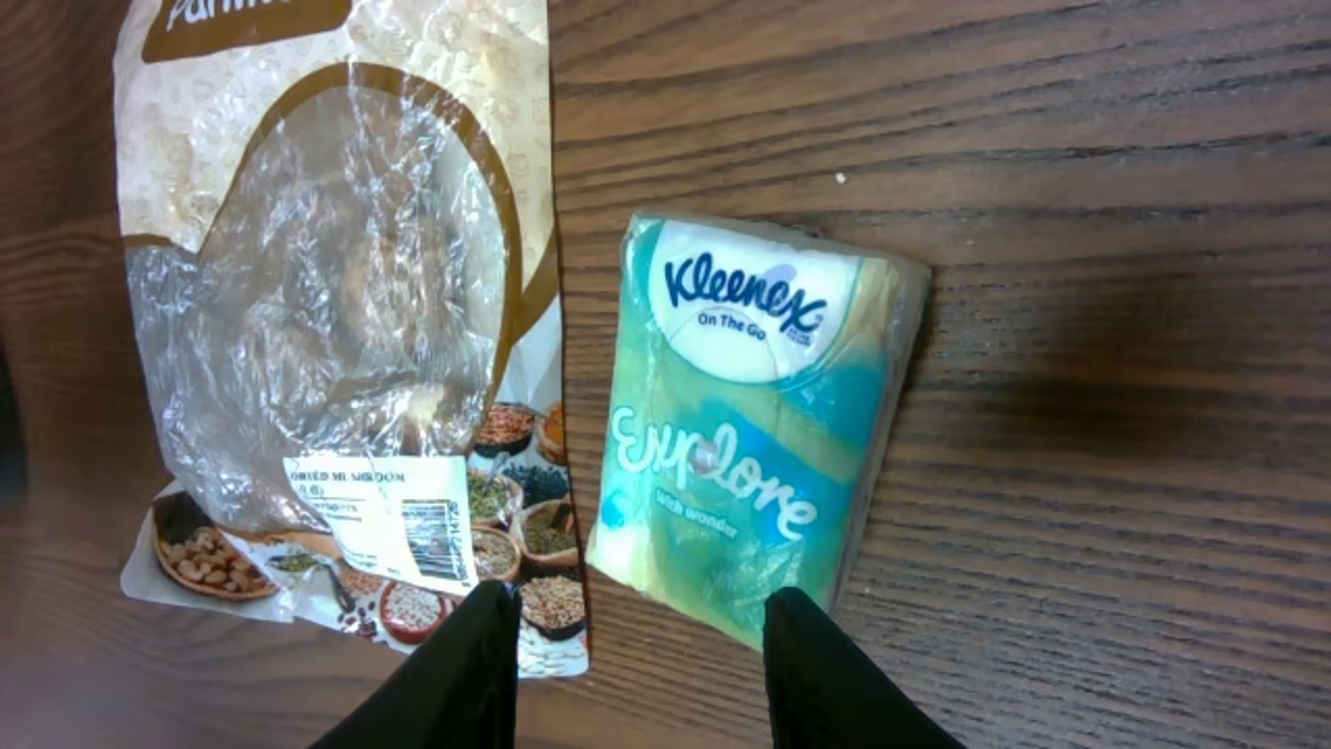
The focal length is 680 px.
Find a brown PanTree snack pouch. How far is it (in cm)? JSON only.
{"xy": [335, 121], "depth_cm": 16.6}
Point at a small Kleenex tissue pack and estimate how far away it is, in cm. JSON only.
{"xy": [770, 319], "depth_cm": 11.1}
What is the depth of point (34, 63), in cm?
30.2
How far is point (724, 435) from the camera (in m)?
0.118
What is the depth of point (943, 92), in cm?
12.0
